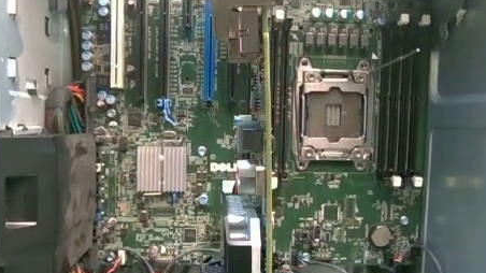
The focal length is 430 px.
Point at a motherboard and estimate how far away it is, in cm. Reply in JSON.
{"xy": [176, 105], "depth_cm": 38.3}
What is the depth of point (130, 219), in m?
0.387
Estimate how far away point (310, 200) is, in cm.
39.7
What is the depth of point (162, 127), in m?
0.384
